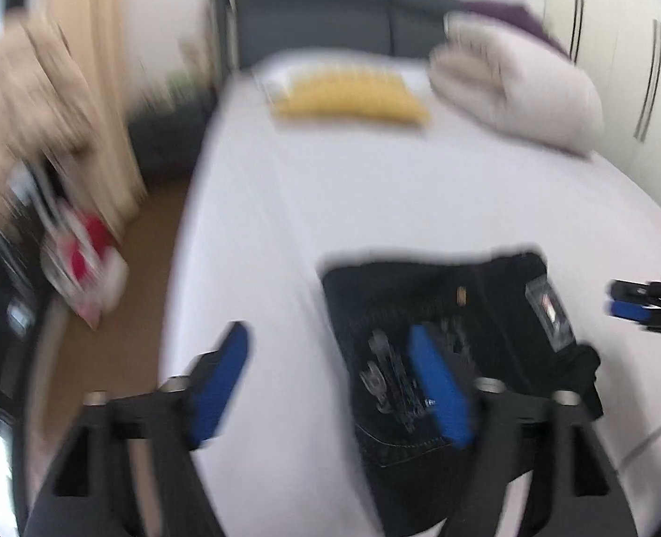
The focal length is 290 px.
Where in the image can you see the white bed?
(386, 192)

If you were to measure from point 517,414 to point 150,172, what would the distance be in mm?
1779

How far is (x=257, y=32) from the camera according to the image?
3.728 ft

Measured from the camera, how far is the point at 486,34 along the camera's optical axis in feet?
2.113

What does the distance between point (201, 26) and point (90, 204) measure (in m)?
1.173

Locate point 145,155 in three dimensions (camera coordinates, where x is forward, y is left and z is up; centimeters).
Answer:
(127.3, 102.6, 61.2)

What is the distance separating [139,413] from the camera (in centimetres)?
6.4

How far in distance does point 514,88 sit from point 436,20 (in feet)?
3.685

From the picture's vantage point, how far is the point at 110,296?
37.91 inches

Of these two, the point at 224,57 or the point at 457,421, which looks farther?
the point at 224,57

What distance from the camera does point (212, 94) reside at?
127.7 centimetres

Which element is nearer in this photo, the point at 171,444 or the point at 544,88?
the point at 171,444

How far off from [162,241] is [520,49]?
1594 millimetres

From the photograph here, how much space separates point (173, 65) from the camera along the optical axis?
1209mm

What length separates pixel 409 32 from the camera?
48.77 inches

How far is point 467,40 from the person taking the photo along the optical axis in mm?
757

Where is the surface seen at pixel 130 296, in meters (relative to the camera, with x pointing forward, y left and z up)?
(0.974, 0.813, -0.126)

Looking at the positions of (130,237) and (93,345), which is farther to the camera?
(130,237)
